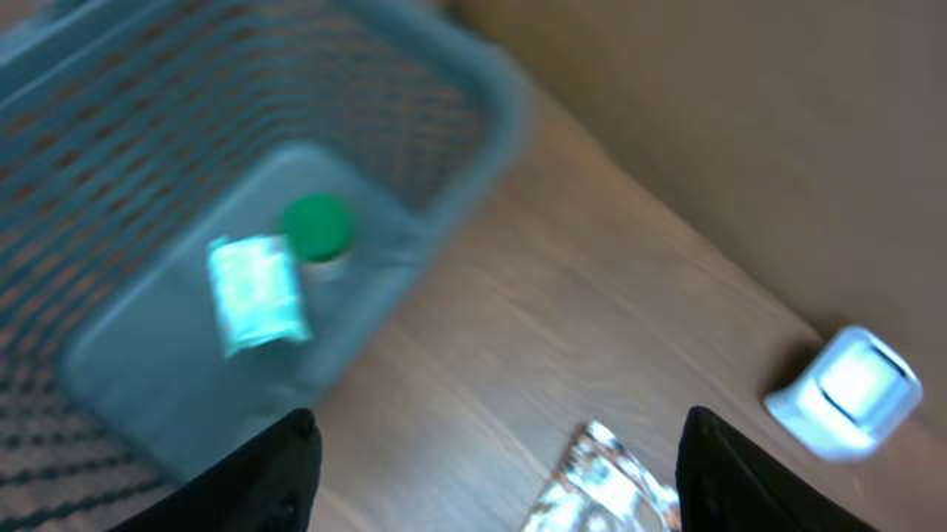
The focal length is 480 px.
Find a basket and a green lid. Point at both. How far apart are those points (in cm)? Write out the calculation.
Basket: at (199, 110), depth ≈ 43.9 cm
Green lid: at (317, 215), depth ≈ 46.2 cm
Offset across the image ≈ 14.0 cm
Depth offset = 46.2 - 43.9 = 2.3 cm
Total distance = √(offset across the image² + depth offset²) = √(14.0² + 2.3²) = 14.2 cm
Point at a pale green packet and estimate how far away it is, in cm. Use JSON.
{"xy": [255, 282], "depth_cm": 48.9}
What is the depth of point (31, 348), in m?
0.421
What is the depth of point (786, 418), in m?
0.568
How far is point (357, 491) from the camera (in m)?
0.487
